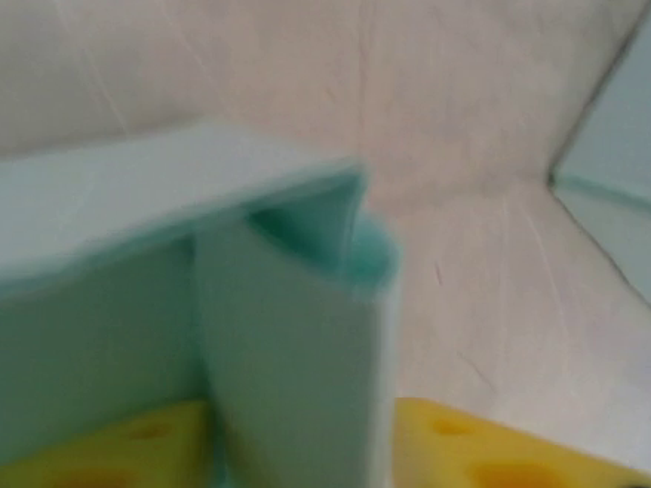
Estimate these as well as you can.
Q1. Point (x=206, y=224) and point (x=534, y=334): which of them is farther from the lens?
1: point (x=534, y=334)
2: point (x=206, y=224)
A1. 1

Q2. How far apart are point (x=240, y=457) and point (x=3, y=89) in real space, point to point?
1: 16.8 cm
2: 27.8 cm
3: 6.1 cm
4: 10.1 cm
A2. 3

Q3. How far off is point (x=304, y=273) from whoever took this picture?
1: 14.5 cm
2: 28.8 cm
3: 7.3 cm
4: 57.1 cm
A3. 3

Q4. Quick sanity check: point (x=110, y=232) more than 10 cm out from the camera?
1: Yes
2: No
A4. 2

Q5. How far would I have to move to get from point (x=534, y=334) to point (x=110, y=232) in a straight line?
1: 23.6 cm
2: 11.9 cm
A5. 2

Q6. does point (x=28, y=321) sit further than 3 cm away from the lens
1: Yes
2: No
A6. 1

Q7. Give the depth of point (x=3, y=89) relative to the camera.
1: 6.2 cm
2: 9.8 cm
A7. 1

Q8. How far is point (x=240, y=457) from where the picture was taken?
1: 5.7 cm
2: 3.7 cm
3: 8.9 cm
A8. 3

